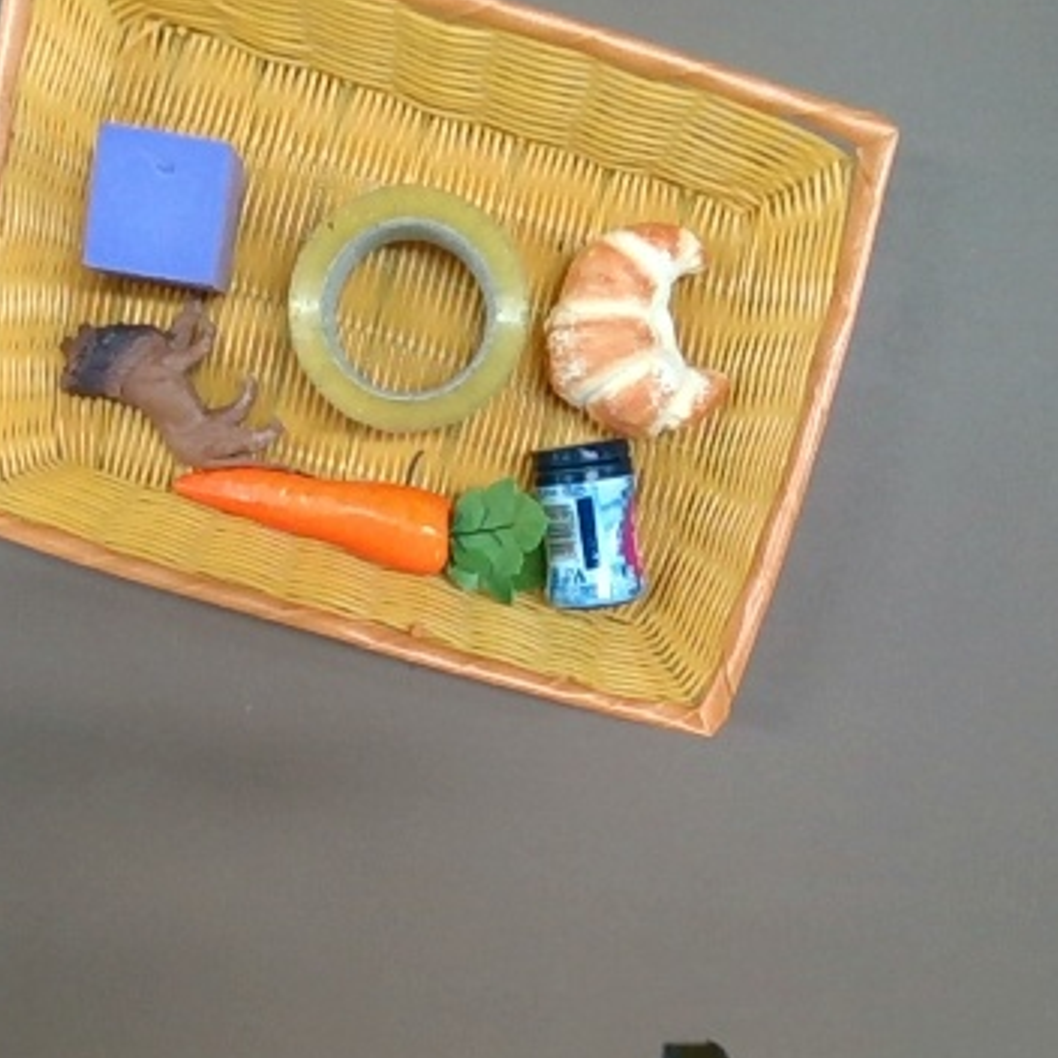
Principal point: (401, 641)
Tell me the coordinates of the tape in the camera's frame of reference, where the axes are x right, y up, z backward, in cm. [-0.1, 19.6, -53.2]
